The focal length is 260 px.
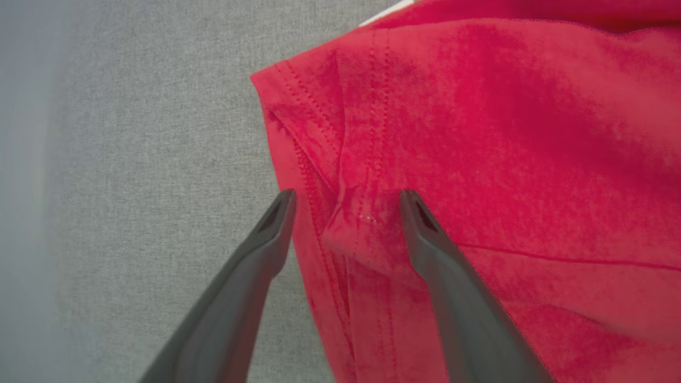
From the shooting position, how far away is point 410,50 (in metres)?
0.092

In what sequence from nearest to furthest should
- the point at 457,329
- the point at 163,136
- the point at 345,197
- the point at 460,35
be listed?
the point at 457,329, the point at 460,35, the point at 345,197, the point at 163,136

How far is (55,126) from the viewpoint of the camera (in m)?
0.173

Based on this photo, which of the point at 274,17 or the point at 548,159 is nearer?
the point at 548,159

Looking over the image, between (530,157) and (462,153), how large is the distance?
0.97 inches

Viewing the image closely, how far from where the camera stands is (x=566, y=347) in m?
0.096

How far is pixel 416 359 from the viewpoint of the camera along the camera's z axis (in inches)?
4.33

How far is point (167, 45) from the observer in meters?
0.146

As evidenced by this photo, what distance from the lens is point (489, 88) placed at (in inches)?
3.66

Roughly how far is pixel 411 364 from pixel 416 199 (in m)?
0.073

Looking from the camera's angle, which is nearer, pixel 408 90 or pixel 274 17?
pixel 408 90

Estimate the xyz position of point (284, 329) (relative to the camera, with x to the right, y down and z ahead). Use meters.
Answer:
(-0.026, 0.071, 0.124)

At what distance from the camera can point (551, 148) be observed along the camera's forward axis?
9.3cm

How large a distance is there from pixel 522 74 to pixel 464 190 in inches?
1.77

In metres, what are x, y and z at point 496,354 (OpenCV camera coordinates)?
(0.033, 0.036, 0.053)

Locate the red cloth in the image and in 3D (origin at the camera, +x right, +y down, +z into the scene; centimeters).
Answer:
[478,132], at (5.3, -1.9, 9.8)

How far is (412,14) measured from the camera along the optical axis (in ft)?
0.316
